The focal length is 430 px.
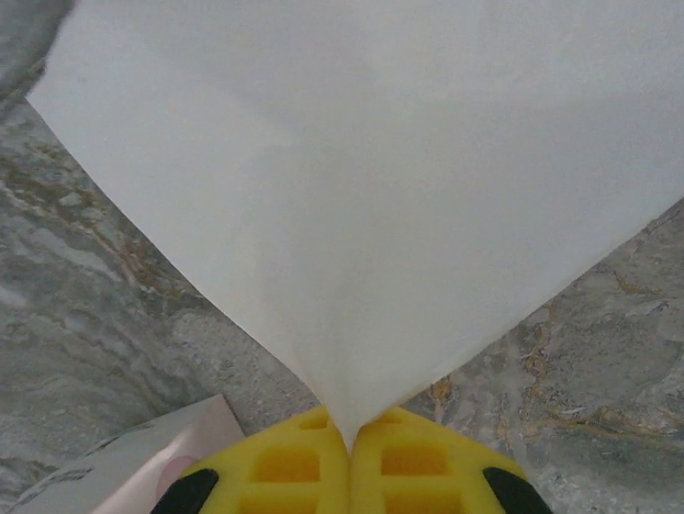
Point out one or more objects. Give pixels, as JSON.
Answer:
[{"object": "napkin", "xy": [367, 181]}]

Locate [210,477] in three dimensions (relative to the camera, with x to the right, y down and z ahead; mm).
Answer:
(-19, 32, 62)

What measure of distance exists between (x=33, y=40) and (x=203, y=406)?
235 millimetres

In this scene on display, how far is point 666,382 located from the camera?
0.620 ft

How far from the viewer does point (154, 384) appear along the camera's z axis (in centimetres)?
27.7

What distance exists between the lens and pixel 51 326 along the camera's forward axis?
293 mm

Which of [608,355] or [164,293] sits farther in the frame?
[164,293]

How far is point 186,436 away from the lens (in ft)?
0.753

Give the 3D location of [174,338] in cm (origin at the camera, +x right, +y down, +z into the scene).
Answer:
(-10.4, 5.1, 26.5)

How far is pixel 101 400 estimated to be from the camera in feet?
0.966

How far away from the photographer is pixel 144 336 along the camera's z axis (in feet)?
0.889

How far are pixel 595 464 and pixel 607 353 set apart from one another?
0.192 ft

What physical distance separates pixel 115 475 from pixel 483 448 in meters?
0.197

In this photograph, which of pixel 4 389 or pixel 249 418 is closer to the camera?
pixel 249 418

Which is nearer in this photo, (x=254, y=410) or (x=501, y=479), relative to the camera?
(x=501, y=479)

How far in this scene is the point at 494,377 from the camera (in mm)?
211

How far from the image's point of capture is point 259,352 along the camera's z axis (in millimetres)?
248

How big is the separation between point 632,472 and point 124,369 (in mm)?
295
